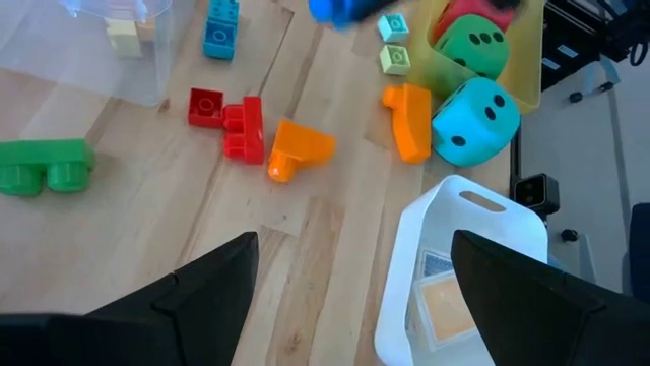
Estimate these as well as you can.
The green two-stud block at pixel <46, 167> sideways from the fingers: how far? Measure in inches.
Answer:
left: 9.4 inches
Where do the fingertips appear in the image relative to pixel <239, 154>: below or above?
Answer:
below
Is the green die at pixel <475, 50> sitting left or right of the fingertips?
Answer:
right
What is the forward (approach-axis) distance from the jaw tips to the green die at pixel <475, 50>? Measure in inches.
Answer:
13.6 inches
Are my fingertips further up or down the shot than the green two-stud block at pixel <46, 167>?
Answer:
down
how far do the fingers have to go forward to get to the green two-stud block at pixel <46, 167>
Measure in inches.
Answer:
6.1 inches
